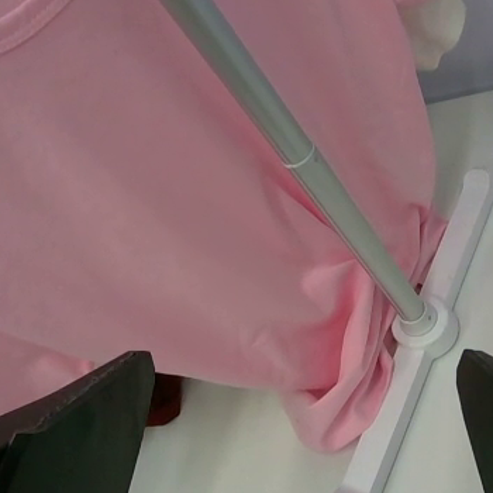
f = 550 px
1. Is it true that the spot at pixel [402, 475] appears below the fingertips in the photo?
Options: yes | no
yes
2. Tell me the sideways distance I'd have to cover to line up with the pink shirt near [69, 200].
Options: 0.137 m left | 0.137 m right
0.137 m left
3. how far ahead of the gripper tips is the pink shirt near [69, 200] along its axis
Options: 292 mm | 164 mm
164 mm
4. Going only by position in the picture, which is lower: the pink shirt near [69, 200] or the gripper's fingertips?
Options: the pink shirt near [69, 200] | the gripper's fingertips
the gripper's fingertips
